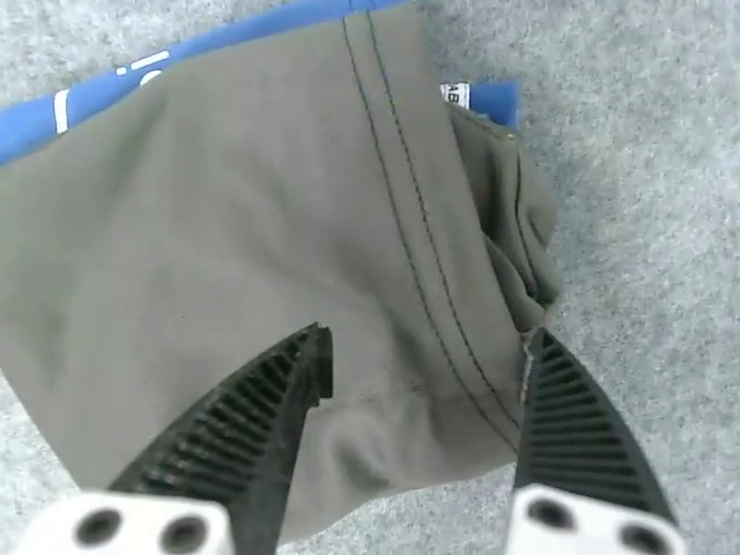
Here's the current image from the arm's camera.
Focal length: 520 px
Q1. At what distance from the camera does the surface at [604, 376] appear?
A. 0.20 m
B. 0.28 m
A1. A. 0.20 m

Q2. At what distance from the camera does the surface at [53, 248] appear?
A. 0.11 m
B. 0.17 m
A2. B. 0.17 m

Q3. At what distance from the camera does the surface at [56, 325] appear?
A. 0.37 m
B. 0.17 m
C. 0.08 m
D. 0.04 m
A3. B. 0.17 m

